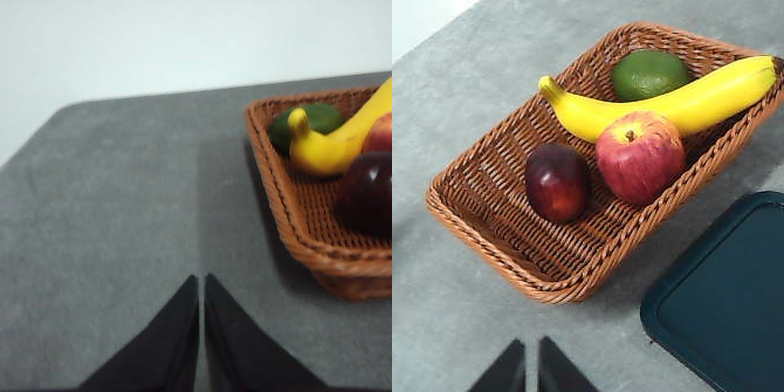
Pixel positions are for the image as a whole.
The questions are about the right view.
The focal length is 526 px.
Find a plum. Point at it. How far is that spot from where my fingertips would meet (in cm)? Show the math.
Where the fingertips would meet: at (533, 355), depth ≈ 12.3 cm
Plum: at (557, 181), depth ≈ 42.5 cm
Ahead = object depth − fingertip depth = 42.5 − 12.3 = 30.2 cm
Right of the fingertips ≈ 2.2 cm
Down from the fingertips ≈ -6.8 cm
Distance = √(ahead² + right² + down²) = √(30.2² + 2.2² + (-6.8)²) = 31.0 cm
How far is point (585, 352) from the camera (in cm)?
39.8
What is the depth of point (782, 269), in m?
0.390
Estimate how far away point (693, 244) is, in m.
0.425
